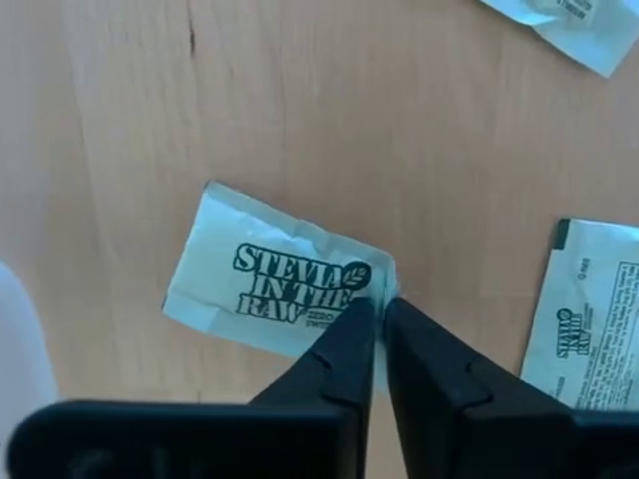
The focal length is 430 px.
The camera is separated from the table at column 96, row 133 by 89 mm.
The distance from the camera to point column 173, row 136 is 89 mm.
The distance from the camera to point column 385, row 220 is 92 mm.
Measured point to point, the Raw sachet at column 274, row 272 and the table at column 96, row 133 are 47 mm apart.
